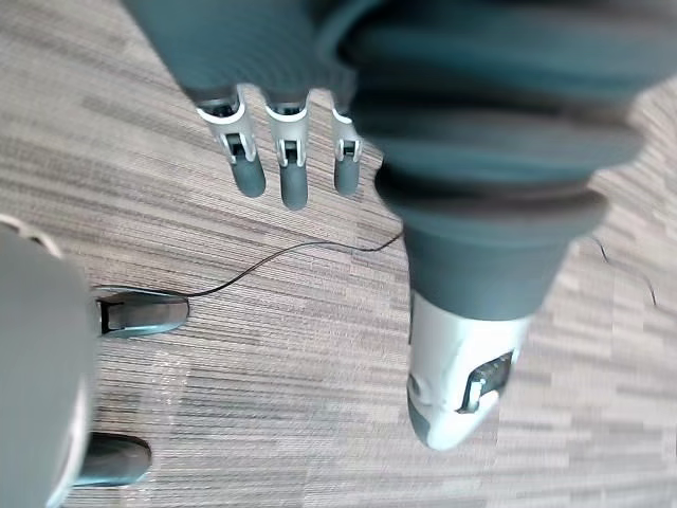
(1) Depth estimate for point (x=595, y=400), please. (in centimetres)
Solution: 95.8
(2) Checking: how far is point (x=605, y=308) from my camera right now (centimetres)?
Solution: 102.2
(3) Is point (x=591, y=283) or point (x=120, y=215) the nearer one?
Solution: point (x=120, y=215)
